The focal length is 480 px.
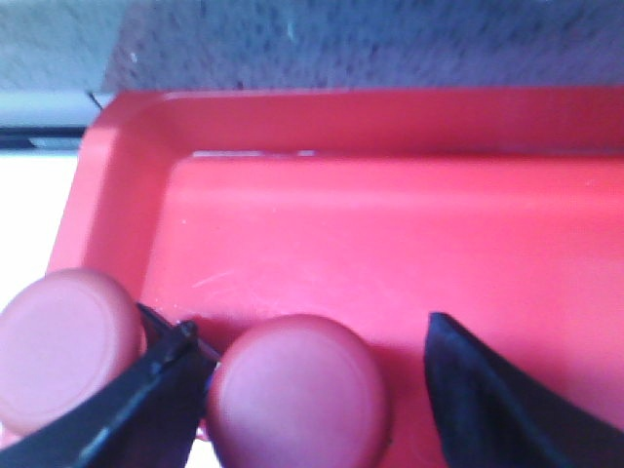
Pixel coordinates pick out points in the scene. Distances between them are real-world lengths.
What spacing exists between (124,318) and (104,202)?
0.287 feet

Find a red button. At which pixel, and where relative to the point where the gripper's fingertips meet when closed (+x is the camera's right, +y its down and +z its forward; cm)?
(297,391), offset (-0.5, 0.1, -2.3)

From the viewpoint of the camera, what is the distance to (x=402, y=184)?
19.4 centimetres

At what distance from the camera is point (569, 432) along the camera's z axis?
2.66 inches

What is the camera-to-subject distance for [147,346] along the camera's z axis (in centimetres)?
11.3

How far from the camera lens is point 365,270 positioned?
0.183 meters

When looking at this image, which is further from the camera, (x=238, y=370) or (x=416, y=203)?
(x=416, y=203)

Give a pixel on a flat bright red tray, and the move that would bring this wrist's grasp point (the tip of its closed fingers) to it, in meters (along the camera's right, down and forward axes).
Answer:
(390, 224), offset (0.029, -0.031, 0.072)

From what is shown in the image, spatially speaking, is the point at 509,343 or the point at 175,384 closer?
the point at 175,384

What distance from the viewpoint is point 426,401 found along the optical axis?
0.164 m

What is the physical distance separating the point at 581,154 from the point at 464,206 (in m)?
0.049

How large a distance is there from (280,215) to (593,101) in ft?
0.385

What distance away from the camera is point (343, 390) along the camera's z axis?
0.306ft

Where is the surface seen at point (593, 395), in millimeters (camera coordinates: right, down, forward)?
(93, 56, 158)

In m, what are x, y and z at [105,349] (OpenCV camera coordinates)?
(-0.044, 0.027, 0.104)

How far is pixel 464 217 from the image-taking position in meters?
0.186

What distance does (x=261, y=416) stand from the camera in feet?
0.304

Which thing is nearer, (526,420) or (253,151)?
(526,420)

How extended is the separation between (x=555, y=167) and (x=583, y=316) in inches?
2.28
